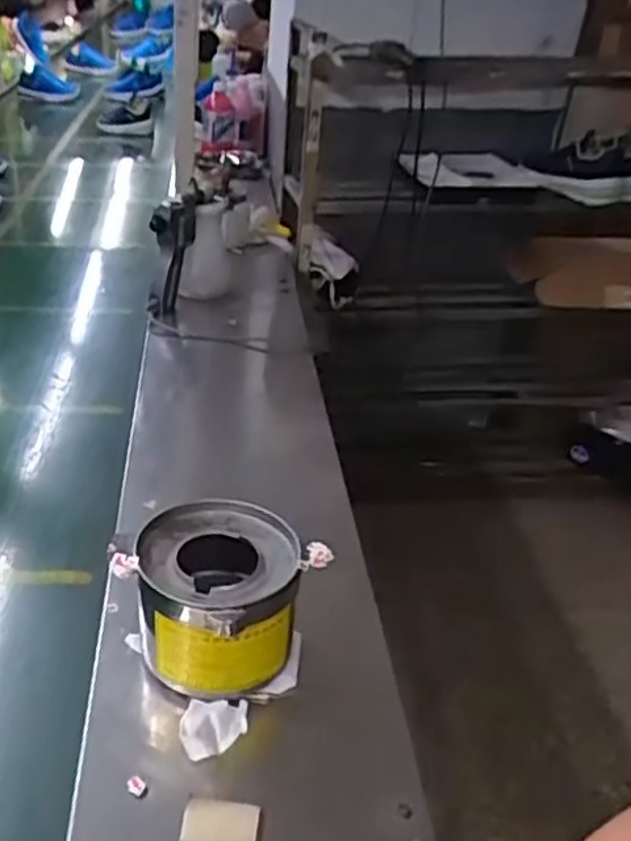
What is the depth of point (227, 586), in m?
0.63
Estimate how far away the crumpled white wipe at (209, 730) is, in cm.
63.8
